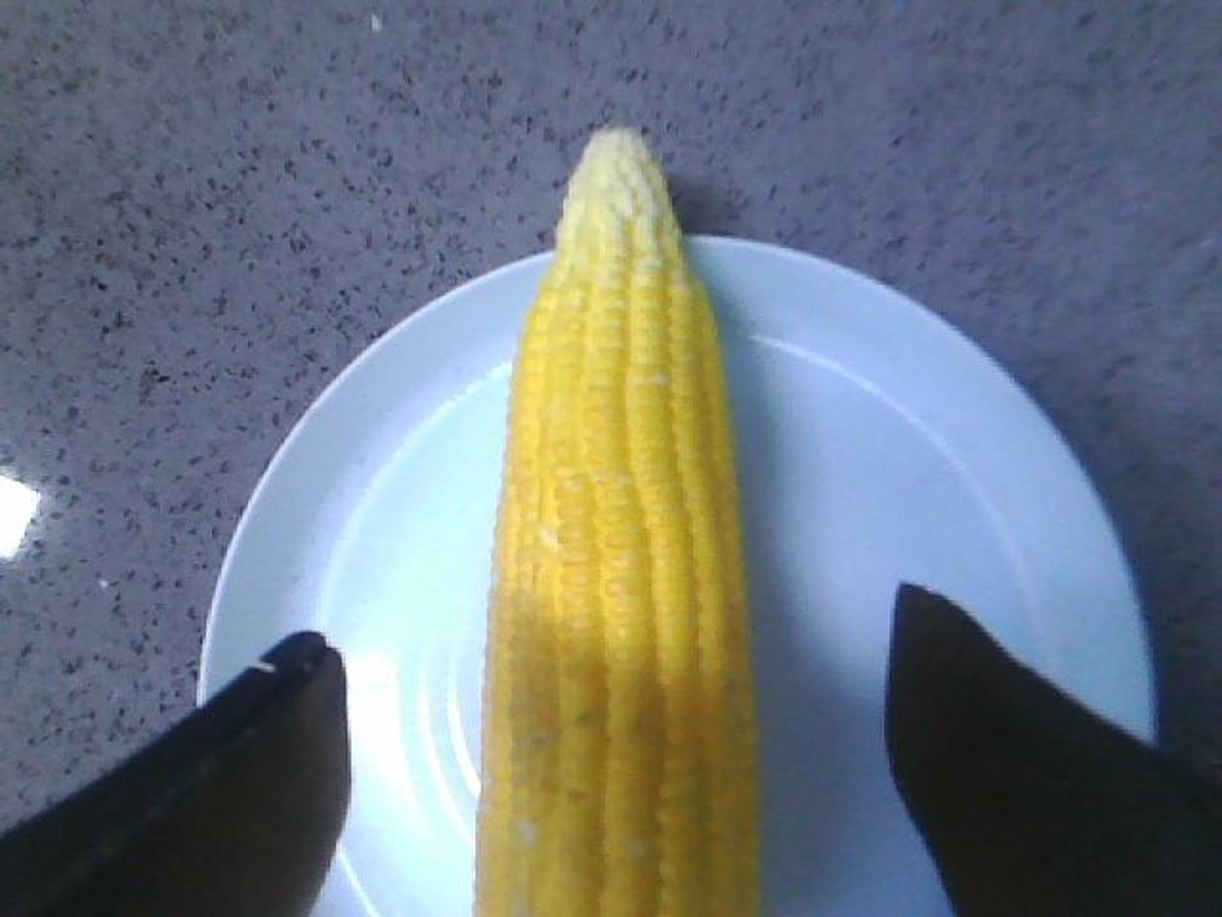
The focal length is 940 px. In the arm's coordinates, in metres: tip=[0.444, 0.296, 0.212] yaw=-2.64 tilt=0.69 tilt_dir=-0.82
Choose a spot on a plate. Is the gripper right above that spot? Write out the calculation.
Plate: at (898, 440)
Spot straight below the gripper: (679, 704)
Error right in the picture ≈ 0.042 m
Error up in the picture ≈ 0.052 m
Picture right, in the arm's axes = (cos(yaw), sin(yaw)) = (cos(-2.64), sin(-2.64)) = (-0.877, -0.481)
Picture up, in the arm's axes = (-sin(yaw), cos(yaw)) = (0.481, -0.877)
Move = error right × picture right + error up × picture up = 0.042 × (-0.877, -0.481) + 0.052 × (0.481, -0.877) = (-0.012, -0.066) m
Goal = tip + move = (0.444, 0.296) + (-0.012, -0.066) = (0.432, 0.230) m
Length of the move = √((-0.012)² + (-0.066)²) = 0.067 m
Lined up (within 0.02 m)? 0.067 ≥ 0.02, so no
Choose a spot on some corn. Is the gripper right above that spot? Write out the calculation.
Corn: at (621, 575)
Spot straight below the gripper: (679, 704)
Error right in the picture ≈ -0.008 m
Error up in the picture ≈ 0.020 m
Picture right, in the arm's axes = (cos(yaw), sin(yaw)) = (cos(-2.64), sin(-2.64)) = (-0.877, -0.481)
Picture up, in the arm's axes = (-sin(yaw), cos(yaw)) = (0.481, -0.877)
Move = error right × picture right + error up × picture up = -0.008 × (-0.877, -0.481) + 0.020 × (0.481, -0.877) = (0.017, -0.014) m
Goal = tip + move = (0.444, 0.296) + (0.017, -0.014) = (0.461, 0.282) m
Length of the move = √(0.017² + (-0.014)²) = 0.022 m
Lined up (within 0.02 m)? 0.022 ≥ 0.02, so no
